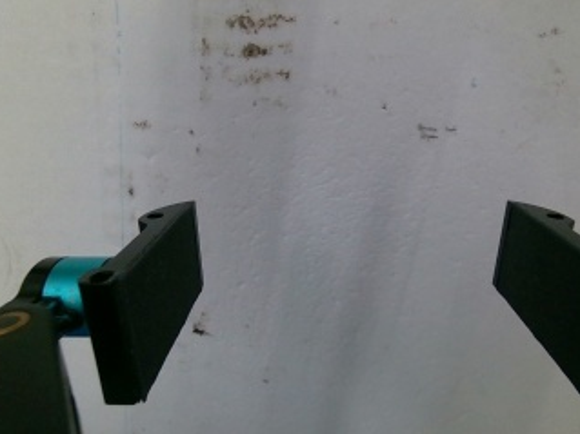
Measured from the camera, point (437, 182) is 16.7 centimeters away.
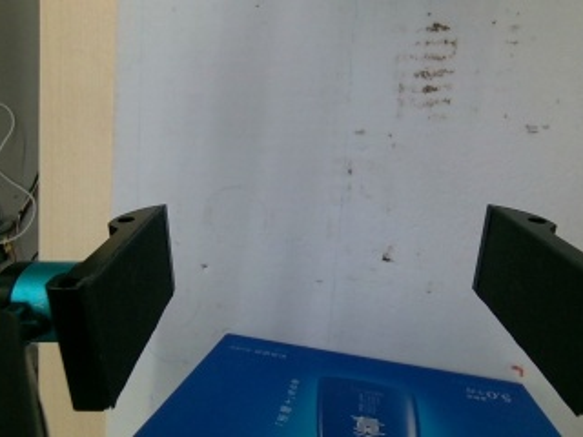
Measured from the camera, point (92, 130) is 37.4 centimeters away.
